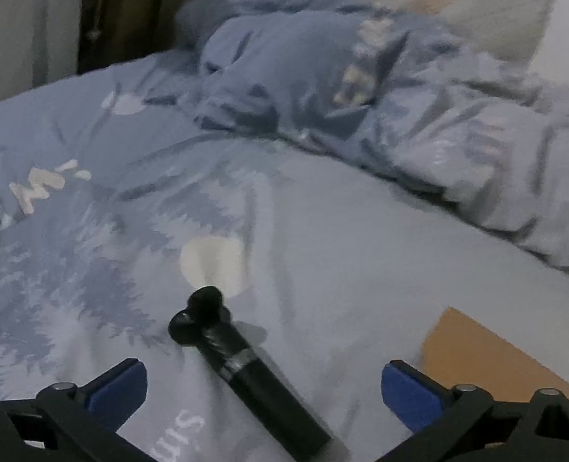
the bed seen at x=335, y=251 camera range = 0.423 m.
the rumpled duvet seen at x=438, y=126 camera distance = 0.577 m.
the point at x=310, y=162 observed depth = 0.575 m.
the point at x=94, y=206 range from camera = 0.374 m.
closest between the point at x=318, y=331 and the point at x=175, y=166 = The point at x=318, y=331.
